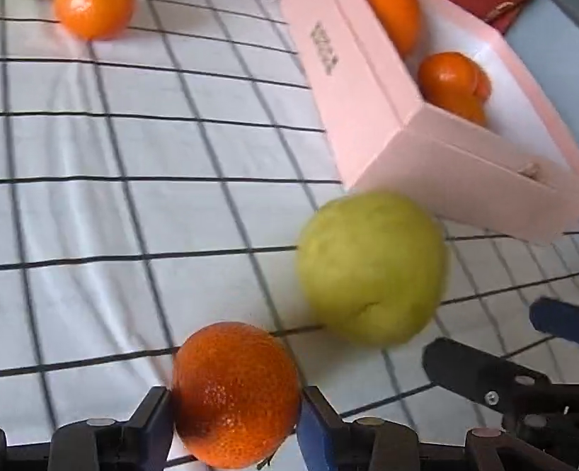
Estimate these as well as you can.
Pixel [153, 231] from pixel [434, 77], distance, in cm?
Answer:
27.1
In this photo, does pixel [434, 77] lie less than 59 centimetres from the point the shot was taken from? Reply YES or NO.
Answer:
YES.
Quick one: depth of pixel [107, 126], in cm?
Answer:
22.7
